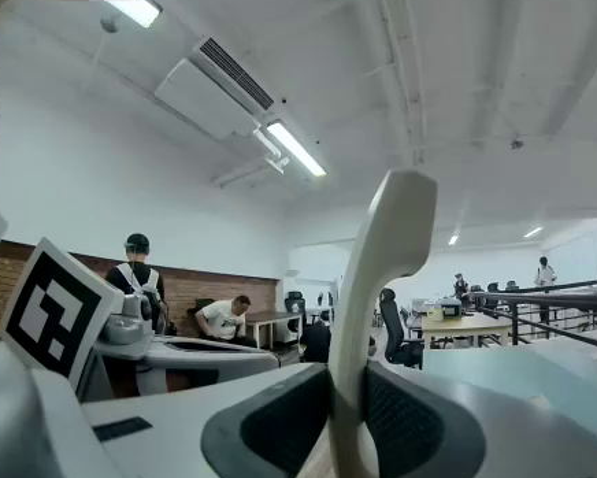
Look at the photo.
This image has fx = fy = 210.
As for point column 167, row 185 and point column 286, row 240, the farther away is point column 286, row 240.
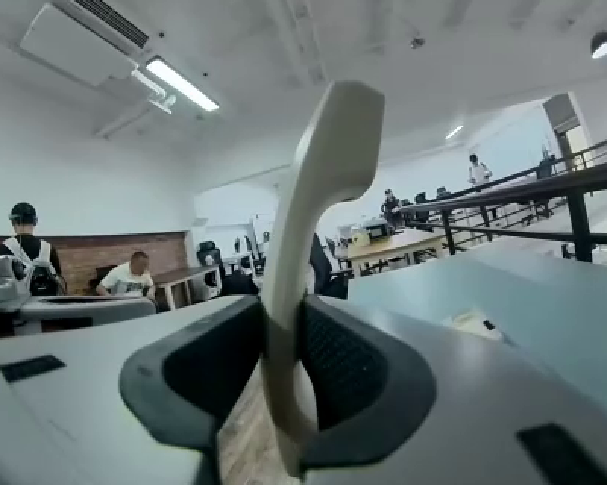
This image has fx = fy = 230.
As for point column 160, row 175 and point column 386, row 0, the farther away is point column 160, row 175.
